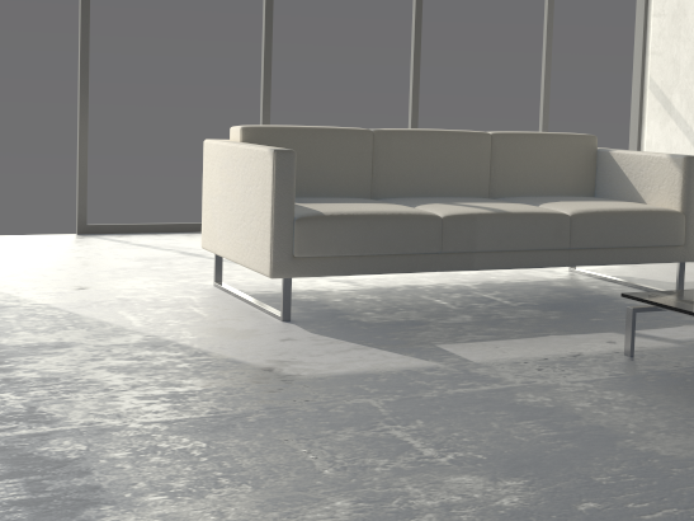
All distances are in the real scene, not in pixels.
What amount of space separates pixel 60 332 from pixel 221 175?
97 cm

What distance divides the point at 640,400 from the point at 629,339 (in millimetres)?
549

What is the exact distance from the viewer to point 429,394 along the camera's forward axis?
9.78ft

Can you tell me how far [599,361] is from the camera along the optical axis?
11.2 feet

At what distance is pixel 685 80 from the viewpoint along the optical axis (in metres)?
5.98

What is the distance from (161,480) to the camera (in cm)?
227

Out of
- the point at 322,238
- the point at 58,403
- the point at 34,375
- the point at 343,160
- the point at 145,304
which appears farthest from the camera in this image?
the point at 343,160

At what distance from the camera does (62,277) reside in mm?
4689

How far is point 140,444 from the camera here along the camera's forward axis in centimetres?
250

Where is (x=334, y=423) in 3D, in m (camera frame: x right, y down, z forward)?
(-0.03, 0.38, 2.69)

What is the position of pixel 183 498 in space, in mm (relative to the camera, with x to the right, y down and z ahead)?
(-308, 448, 2175)

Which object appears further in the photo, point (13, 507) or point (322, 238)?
point (322, 238)

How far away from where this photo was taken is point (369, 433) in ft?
8.59

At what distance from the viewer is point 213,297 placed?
4320mm

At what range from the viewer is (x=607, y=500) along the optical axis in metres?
2.22

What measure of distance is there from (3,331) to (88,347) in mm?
371

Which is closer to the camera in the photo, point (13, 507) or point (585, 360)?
point (13, 507)

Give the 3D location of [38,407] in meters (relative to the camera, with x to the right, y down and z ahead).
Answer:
(-0.74, 0.35, 2.77)

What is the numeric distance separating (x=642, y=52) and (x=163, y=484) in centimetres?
595

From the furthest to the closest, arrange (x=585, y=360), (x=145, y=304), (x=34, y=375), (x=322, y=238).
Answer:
(x=145, y=304) → (x=322, y=238) → (x=585, y=360) → (x=34, y=375)

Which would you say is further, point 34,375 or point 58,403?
point 34,375

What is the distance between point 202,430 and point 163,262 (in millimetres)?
2654

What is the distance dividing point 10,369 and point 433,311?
5.27ft
